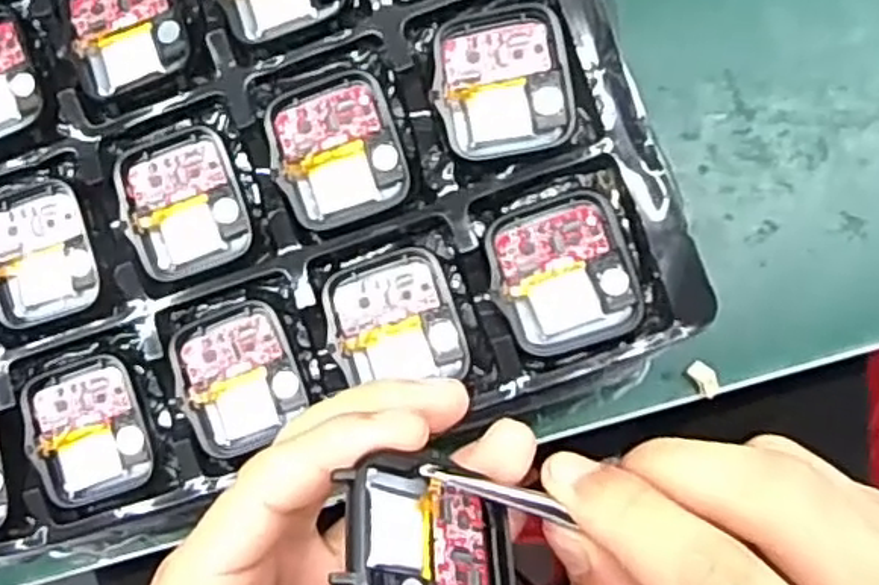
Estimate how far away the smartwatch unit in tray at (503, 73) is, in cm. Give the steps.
Edge pixels: (487, 18), (515, 154)
True size ≈ 4.1 cm
Apparent size = sqrt((515 - 487)^2 + (154 - 18)^2) = 139 px
Focal length ≈ 860 px
Depth = focal length * true size / apparent size = 860 * 4.1 / 139 = 25.4 cm
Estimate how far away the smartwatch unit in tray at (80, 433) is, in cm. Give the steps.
Edge pixels: (65, 371), (107, 499)
True size ≈ 4.3 cm
Apparent size = sqrt((107 - 65)^2 + (499 - 371)^2) = 135 px
Depth = focal length * true size / apparent size = 860 * 4.3 / 135 = 27.4 cm
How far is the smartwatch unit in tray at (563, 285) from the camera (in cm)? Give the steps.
Edge pixels: (537, 208), (583, 348)
True size ≈ 4.2 cm
Apparent size = sqrt((583 - 537)^2 + (348 - 208)^2) = 147 px
Depth = focal length * true size / apparent size = 860 * 4.2 / 147 = 24.6 cm
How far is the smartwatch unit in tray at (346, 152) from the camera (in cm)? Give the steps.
Edge pixels: (308, 91), (353, 222)
True size ≈ 4.2 cm
Apparent size = sqrt((353 - 308)^2 + (222 - 91)^2) = 139 px
Depth = focal length * true size / apparent size = 860 * 4.2 / 139 = 26.0 cm
